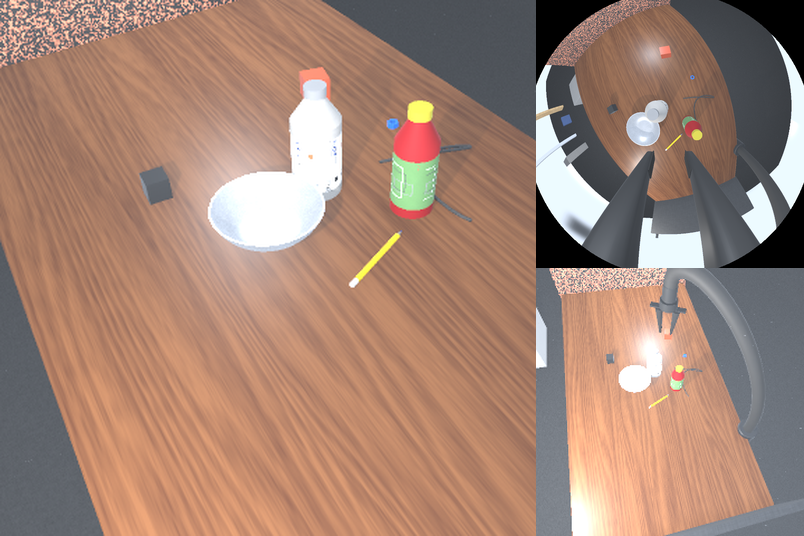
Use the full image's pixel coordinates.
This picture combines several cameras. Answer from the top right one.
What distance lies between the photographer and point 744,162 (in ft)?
5.061

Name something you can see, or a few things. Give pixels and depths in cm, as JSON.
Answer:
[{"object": "bottle", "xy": [655, 112], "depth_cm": 21.5}, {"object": "bowl", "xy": [642, 129], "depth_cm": 40.0}, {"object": "block", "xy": [665, 51], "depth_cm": 23.7}, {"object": "pen", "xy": [673, 142], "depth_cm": 41.9}]

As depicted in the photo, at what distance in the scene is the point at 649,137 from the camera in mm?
407

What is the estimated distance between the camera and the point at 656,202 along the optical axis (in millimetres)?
665

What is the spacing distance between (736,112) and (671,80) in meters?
1.354

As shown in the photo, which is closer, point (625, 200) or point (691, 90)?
point (625, 200)

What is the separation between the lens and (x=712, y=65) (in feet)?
0.920

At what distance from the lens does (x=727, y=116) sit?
0.370 meters

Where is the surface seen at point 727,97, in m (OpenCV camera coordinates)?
(0.271, -0.171, 0.336)

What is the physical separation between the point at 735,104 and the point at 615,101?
4.999 ft

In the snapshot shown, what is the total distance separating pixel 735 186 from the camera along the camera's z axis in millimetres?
478

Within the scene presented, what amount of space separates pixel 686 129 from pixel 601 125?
45.5 centimetres

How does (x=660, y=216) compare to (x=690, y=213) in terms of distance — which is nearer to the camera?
(x=690, y=213)

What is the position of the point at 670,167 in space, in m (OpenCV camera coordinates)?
(0.001, 0.197, 0.492)

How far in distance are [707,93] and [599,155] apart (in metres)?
2.221

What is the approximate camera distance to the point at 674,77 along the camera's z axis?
0.315 meters

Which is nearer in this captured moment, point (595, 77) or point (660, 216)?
point (595, 77)

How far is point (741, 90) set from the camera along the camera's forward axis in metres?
0.978
